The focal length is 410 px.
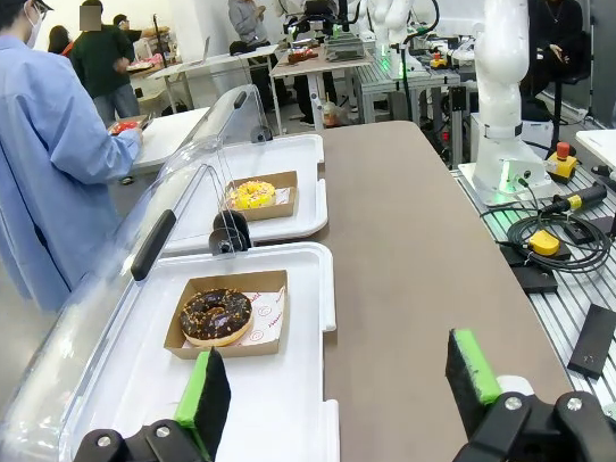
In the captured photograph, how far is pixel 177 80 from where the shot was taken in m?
3.75

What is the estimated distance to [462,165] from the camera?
1.13 m

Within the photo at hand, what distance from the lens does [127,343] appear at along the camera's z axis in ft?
1.67

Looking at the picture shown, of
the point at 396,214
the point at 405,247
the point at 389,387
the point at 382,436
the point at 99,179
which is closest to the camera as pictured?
the point at 382,436

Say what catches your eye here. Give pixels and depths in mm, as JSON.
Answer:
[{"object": "chocolate donut", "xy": [214, 315], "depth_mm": 493}, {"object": "person", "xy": [32, 165], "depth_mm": 733}, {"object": "yellow donut", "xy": [251, 195], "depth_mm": 749}]

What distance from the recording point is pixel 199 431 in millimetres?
101

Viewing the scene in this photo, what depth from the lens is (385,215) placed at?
0.69 meters

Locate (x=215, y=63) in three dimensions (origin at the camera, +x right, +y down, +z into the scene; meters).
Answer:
(-0.791, -1.441, 3.285)

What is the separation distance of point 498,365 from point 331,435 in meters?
0.20

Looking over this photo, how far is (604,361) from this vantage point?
49.5cm

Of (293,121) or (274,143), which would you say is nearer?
(274,143)

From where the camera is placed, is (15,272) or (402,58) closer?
(15,272)

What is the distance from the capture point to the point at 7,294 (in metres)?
2.18

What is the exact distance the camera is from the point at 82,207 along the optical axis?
86.8 cm

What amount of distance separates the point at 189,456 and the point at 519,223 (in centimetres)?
90.9

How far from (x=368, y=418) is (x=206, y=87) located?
149.88 inches

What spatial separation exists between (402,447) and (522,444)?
30.1 cm

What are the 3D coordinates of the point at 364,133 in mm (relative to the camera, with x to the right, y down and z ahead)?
(147, -252, 1045)
